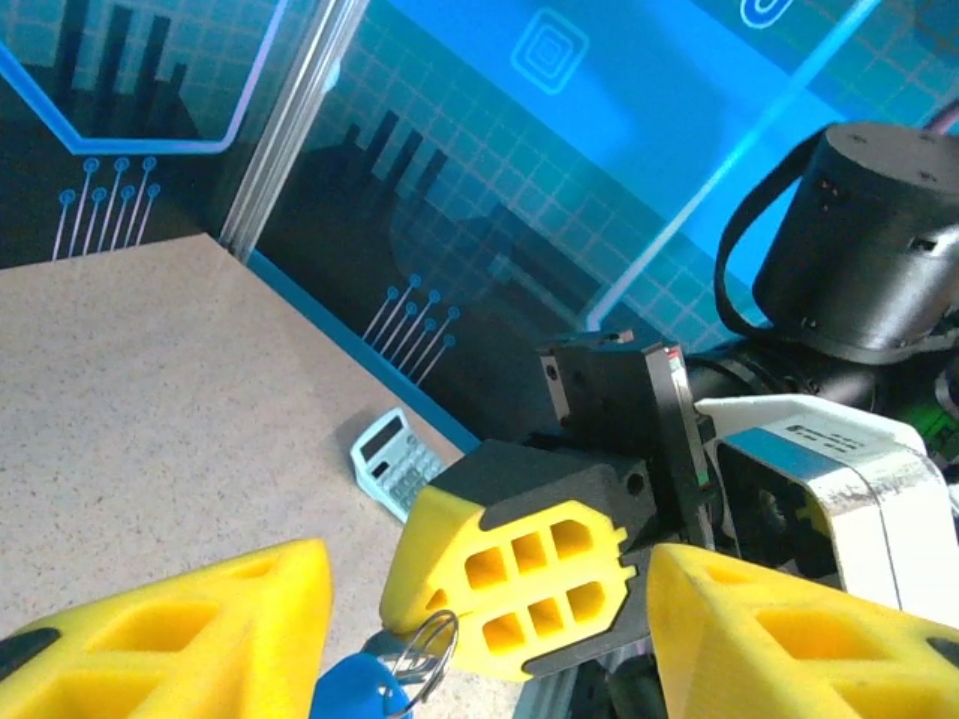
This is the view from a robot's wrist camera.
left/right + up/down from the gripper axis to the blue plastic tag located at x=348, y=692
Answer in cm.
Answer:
2.9 cm to the left / 4.4 cm down.
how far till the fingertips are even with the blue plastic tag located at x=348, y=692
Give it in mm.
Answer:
Approximately 8 mm.
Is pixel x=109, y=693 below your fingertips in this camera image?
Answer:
Yes.
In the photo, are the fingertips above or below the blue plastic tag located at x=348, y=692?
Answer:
Above.
